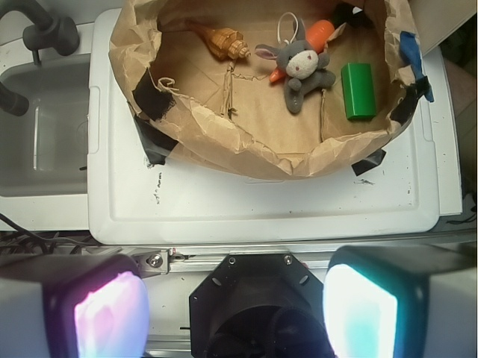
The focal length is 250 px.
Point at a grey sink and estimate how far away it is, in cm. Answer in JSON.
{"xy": [45, 142], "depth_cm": 34.9}
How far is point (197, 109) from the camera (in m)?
0.160
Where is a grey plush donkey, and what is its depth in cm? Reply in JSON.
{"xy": [300, 67], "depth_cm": 23.4}
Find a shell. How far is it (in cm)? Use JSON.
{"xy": [219, 42], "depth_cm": 26.0}
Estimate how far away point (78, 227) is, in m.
0.291
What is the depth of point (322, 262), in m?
0.268
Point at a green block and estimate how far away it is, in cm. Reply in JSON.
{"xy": [358, 91], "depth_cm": 26.2}
